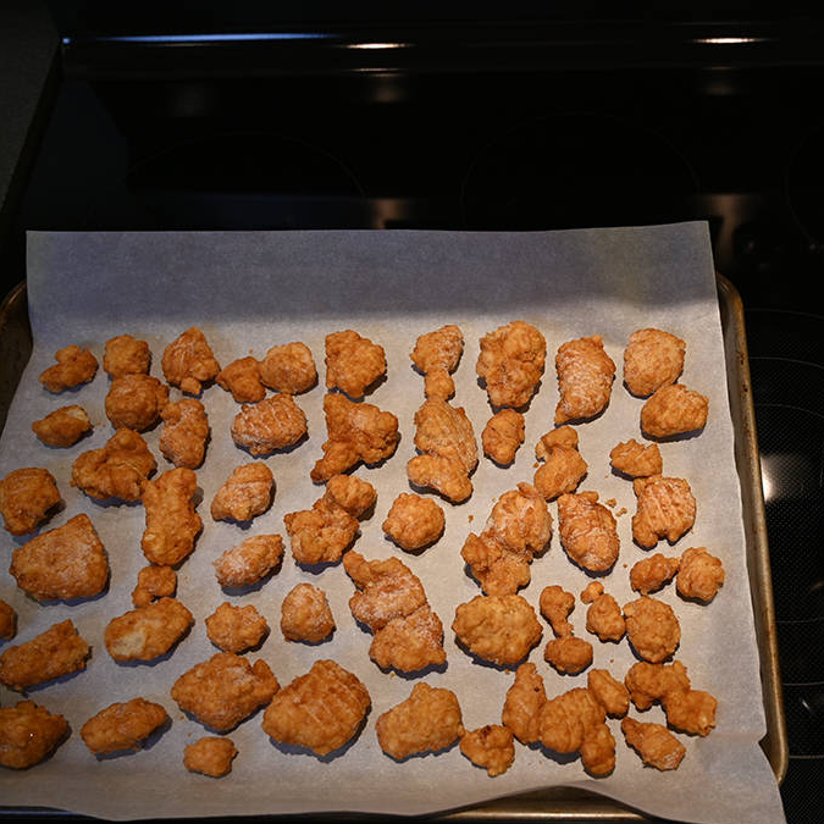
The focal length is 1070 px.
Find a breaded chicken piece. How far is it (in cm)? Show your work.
Position in the image: (394, 614)
Edges: (353, 552), (426, 667)
Span in pixels = sqrt((426 - 353)**2 + (667 - 552)**2) = 136 px
Physical span ~ 7.0 cm
Distance = focal length * physical span / span in pixels = 1070 * 7.0 / 136 = 55.1 cm
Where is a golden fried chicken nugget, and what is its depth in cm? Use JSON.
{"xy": [15, 736], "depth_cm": 51.0}
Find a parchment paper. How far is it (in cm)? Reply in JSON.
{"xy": [393, 319], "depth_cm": 63.8}
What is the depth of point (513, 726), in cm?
52.5
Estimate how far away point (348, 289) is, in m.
0.639
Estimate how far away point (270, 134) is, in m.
0.700
